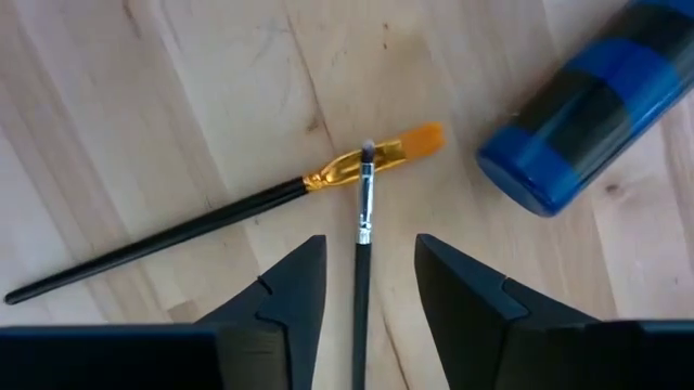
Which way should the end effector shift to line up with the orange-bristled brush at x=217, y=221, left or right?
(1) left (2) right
1
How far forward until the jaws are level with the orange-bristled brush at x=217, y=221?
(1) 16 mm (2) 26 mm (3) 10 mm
2
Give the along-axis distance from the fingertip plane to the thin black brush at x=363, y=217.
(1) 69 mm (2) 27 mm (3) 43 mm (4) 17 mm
2
